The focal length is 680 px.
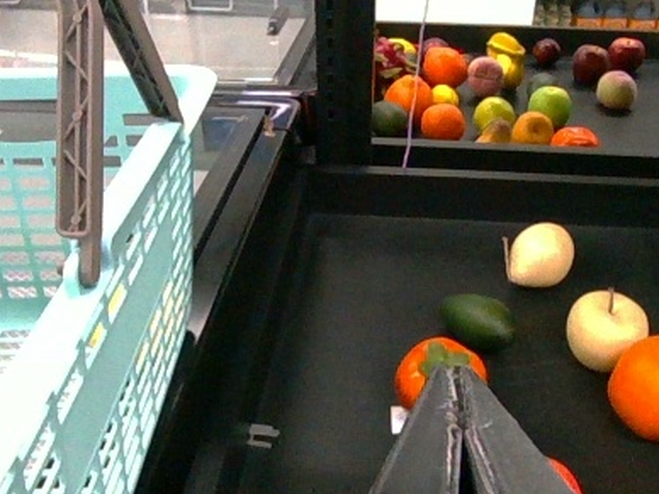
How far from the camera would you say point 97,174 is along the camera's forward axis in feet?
0.844

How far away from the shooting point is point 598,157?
40.29 inches

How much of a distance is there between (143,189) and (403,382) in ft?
1.278

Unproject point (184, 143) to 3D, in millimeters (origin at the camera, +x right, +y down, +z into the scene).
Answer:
(-81, -58, 389)

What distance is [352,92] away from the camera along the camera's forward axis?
3.135 ft

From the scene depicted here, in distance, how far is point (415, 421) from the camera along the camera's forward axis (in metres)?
0.086

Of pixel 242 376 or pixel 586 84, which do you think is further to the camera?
pixel 586 84

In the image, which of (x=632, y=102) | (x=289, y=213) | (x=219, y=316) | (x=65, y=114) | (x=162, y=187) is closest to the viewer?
(x=65, y=114)

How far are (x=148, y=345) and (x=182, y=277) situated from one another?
9.6cm

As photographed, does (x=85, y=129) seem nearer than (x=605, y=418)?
Yes

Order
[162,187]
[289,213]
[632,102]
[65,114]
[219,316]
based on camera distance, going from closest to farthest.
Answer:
[65,114]
[162,187]
[219,316]
[289,213]
[632,102]

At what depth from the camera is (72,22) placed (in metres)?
0.252

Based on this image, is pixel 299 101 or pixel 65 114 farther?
pixel 299 101

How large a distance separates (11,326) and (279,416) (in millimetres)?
255

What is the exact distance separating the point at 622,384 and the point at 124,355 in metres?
0.474

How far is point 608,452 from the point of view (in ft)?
2.002

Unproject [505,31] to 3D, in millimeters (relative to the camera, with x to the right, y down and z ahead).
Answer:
(441, -541, 1665)

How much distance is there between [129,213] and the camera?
0.293 m

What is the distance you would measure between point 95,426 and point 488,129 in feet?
2.995

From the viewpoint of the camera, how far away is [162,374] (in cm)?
44.0

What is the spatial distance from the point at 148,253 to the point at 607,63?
4.534 ft

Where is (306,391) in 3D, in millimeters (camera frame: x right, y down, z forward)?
(-23, 147, 695)

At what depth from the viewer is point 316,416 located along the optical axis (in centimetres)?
66.6
